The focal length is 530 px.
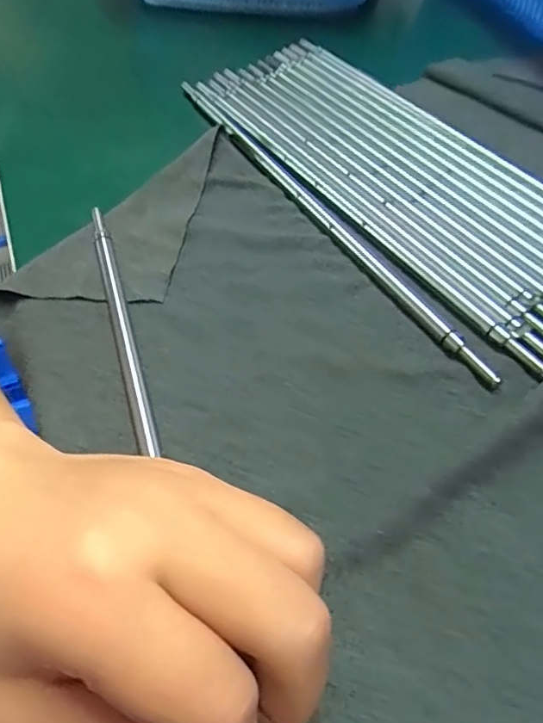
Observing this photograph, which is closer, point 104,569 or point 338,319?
point 104,569

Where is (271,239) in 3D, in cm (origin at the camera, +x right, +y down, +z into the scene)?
(0.0, -5.9, 25.9)

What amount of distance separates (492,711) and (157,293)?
0.625ft

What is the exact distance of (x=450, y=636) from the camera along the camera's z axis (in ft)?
0.490

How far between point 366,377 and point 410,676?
10.3cm

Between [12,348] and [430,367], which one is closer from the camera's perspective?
[430,367]

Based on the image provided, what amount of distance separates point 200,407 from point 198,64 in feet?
1.049

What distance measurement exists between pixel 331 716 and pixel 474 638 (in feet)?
0.150

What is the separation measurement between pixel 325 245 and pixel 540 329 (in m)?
0.102

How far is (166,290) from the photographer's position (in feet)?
0.777

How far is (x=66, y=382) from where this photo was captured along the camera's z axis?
208 mm

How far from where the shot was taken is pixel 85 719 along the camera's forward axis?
0.120m

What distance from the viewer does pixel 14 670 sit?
11.4cm

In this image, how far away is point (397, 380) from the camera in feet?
0.673

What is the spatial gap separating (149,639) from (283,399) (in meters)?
0.112

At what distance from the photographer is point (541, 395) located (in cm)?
18.5

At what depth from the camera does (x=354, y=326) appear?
0.223m

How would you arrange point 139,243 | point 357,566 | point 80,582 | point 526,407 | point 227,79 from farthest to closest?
point 227,79, point 139,243, point 526,407, point 357,566, point 80,582

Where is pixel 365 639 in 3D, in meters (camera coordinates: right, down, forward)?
(0.026, 0.079, 0.149)

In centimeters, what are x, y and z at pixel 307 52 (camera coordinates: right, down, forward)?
(2.4, -20.6, 36.0)

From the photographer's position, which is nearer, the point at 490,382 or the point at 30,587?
the point at 30,587

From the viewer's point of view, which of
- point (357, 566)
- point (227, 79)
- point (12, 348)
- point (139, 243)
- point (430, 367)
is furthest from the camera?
point (227, 79)

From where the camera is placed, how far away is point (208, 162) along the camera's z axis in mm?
281
